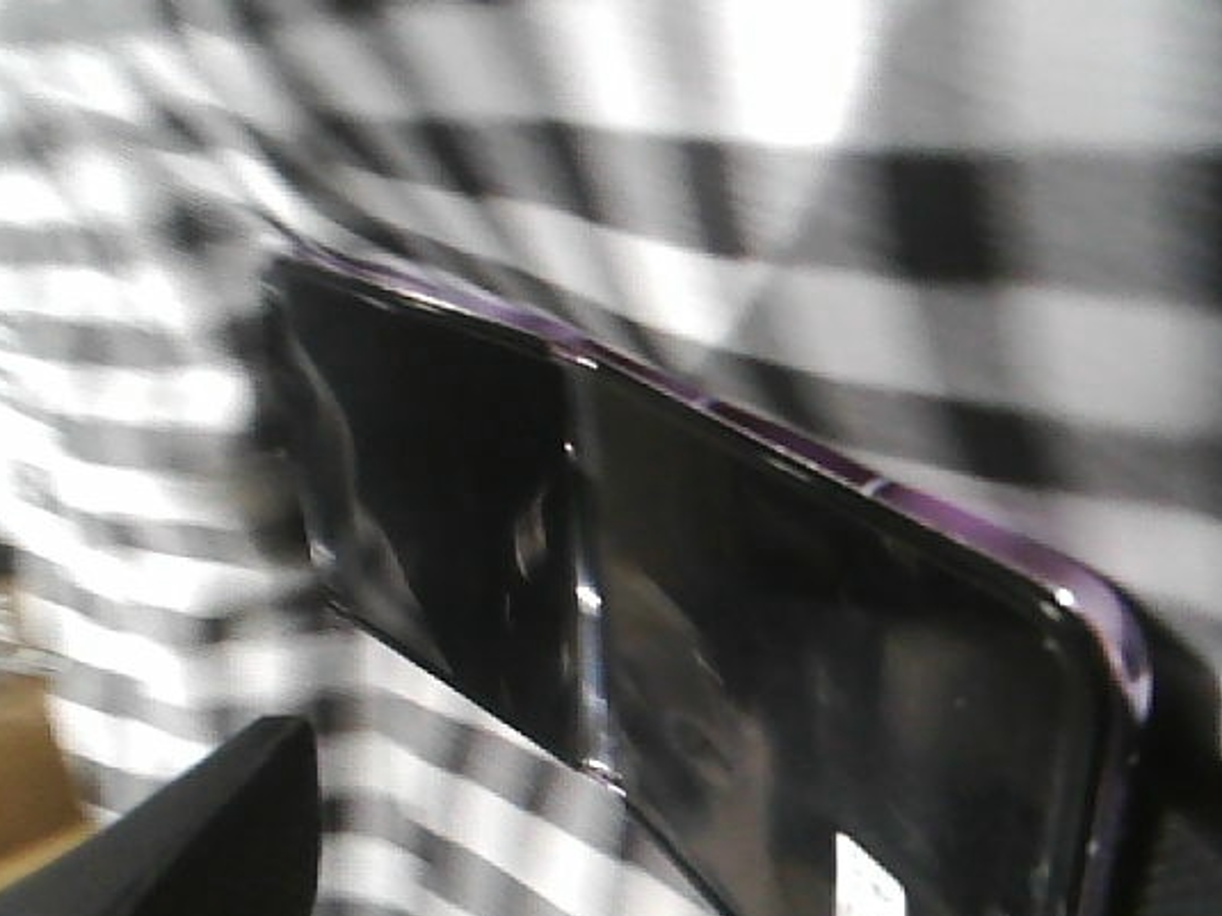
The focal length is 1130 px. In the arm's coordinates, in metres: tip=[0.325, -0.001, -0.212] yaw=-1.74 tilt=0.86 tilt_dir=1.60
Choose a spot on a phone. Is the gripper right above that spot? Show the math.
Phone: at (706, 688)
Where the gripper would land: (738, 763)
Offset right in the image ≈ -0.005 m
Offset up in the image ≈ 0.006 m
Image right, in the arm's axes = (cos(yaw), sin(yaw)) = (cos(-1.74), sin(-1.74)) = (-0.168, -0.986)
Image up, in the arm's axes = (-sin(yaw), cos(yaw)) = (0.986, -0.168)
Move = offset right · image right + offset up · image up = -0.005 · (-0.168, -0.986) + 0.006 · (0.986, -0.168) = (0.007, 0.004) m
New position = tip + move = (0.325, -0.001) + (0.007, 0.004) = (0.332, 0.003) m
Distance to move = √(0.007² + 0.004²) = 0.008 m
Lined up (within 0.02 m)? 0.008 < 0.02, so yes
